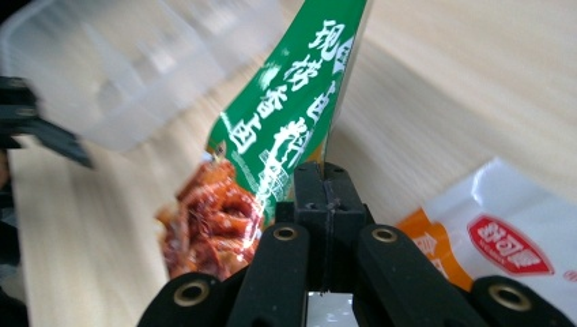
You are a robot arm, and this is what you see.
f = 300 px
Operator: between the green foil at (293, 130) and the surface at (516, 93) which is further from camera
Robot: The surface at (516, 93).
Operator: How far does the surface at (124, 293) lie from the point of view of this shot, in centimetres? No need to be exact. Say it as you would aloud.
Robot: Twenty-three centimetres.
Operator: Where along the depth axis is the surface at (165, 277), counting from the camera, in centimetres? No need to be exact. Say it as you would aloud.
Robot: Twenty-two centimetres.
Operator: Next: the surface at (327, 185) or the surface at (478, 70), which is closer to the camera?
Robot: The surface at (327, 185).
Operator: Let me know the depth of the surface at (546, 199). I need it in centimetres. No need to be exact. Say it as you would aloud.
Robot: Seventeen centimetres.
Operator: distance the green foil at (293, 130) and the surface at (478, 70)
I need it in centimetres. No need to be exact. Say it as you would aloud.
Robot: Sixteen centimetres.
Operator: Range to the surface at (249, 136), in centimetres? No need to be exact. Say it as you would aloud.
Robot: Nineteen centimetres.
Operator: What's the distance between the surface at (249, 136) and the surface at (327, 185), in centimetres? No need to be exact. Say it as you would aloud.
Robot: Eleven centimetres.
